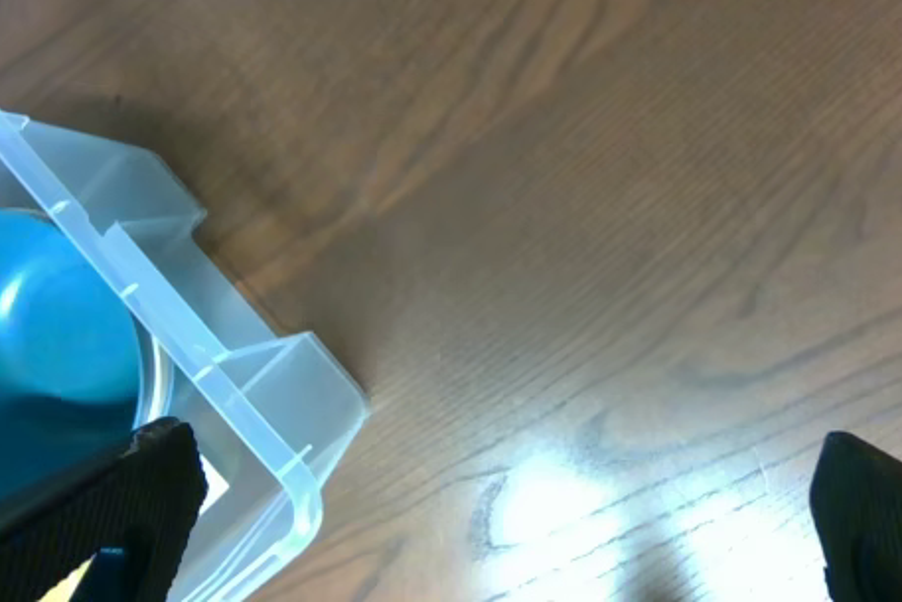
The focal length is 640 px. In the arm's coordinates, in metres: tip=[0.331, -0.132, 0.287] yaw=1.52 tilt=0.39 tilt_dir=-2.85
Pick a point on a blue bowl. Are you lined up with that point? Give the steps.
Blue bowl: at (4, 336)
Going straight down, the gripper lands at: (567, 274)
Gap right in the picture ≈ -0.355 m
Gap up in the picture ≈ -0.044 m
Picture right, in the arm's axes = (cos(yaw), sin(yaw)) = (cos(1.52), sin(1.52)) = (0.051, 0.999)
Picture up, in the arm's axes = (-sin(yaw), cos(yaw)) = (-0.999, 0.051)
Move = gap right × picture right + gap up × picture up = -0.355 × (0.051, 0.999) + (-0.044) × (-0.999, 0.051) = (0.026, -0.357) m
New position = tip + move = (0.331, -0.132) + (0.026, -0.357) = (0.357, -0.489) m
Length of the move = √(0.026² + (-0.357)²) = 0.358 m
Lined up (within 0.02 m)? 0.358 ≥ 0.02, so no
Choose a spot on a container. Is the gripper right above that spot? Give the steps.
Container: at (263, 393)
Going straight down, the gripper lands at: (567, 274)
Gap right in the picture ≈ -0.145 m
Gap up in the picture ≈ -0.052 m
Picture right, in the arm's axes = (cos(yaw), sin(yaw)) = (cos(1.52), sin(1.52)) = (0.051, 0.999)
Picture up, in the arm's axes = (-sin(yaw), cos(yaw)) = (-0.999, 0.051)
Move = gap right × picture right + gap up × picture up = -0.145 × (0.051, 0.999) + (-0.052) × (-0.999, 0.051) = (0.045, -0.148) m
New position = tip + move = (0.331, -0.132) + (0.045, -0.148) = (0.376, -0.280) m
Length of the move = √(0.045² + (-0.148)²) = 0.155 m
Lined up (within 0.02 m)? 0.155 ≥ 0.02, so no
